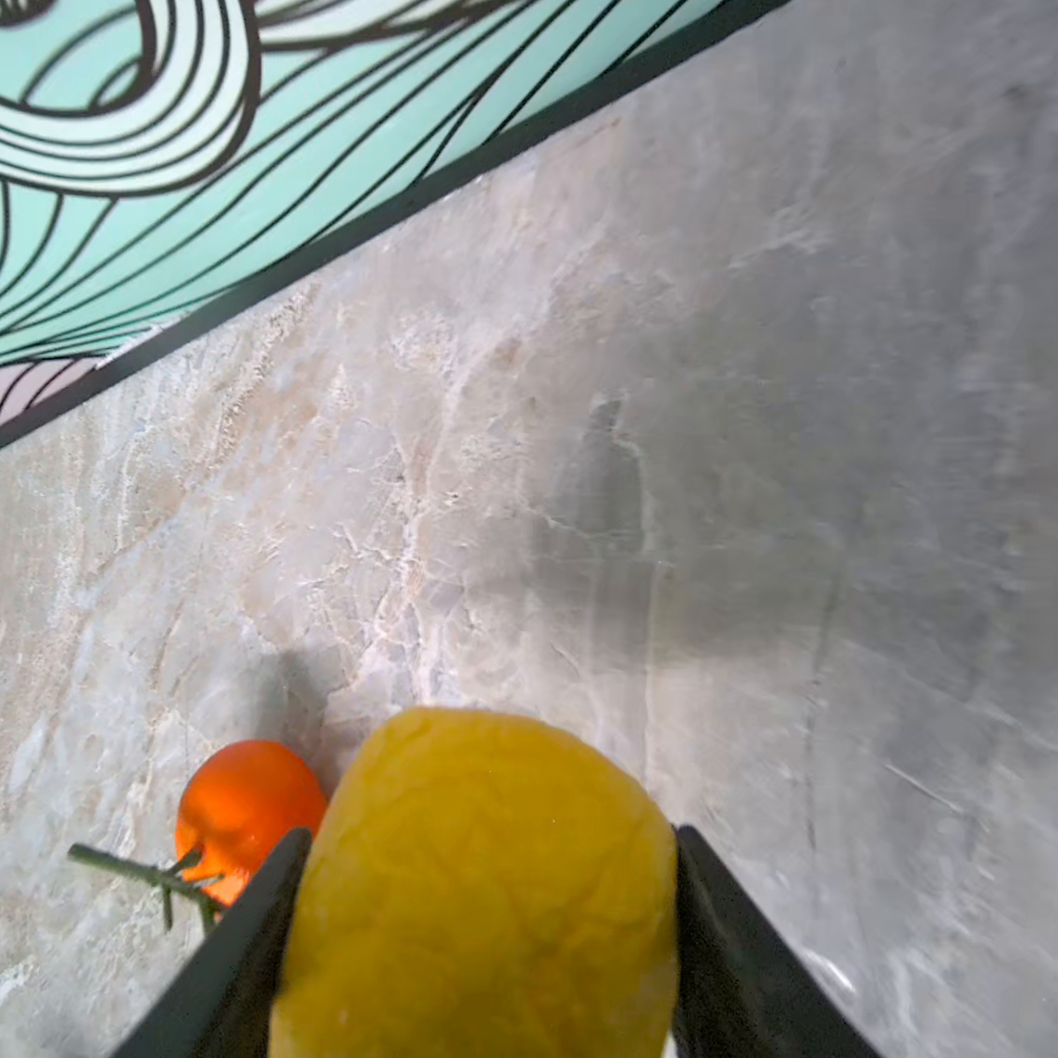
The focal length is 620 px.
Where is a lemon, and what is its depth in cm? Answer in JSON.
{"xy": [482, 935], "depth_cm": 6.4}
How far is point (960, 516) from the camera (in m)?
0.120
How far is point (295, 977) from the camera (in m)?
0.069
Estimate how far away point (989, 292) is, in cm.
12.1
